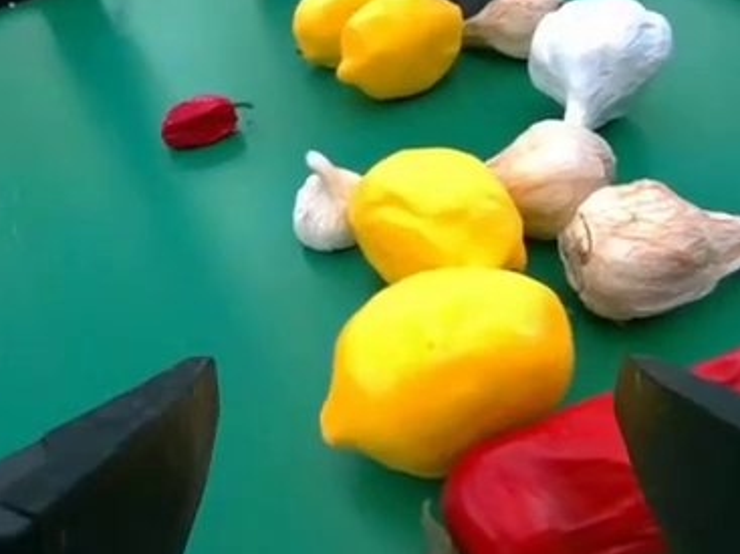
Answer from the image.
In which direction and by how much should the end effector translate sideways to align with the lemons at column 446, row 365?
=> 0.5 inches to the right
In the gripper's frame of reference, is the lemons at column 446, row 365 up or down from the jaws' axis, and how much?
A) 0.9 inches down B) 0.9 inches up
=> A) 0.9 inches down
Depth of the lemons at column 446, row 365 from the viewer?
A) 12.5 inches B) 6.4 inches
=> B) 6.4 inches
